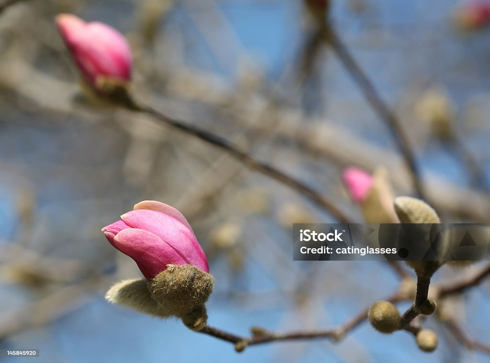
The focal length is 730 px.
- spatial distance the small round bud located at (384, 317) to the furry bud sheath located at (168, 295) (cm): 6
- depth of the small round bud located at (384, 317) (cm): 21
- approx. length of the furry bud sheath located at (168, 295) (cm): 3
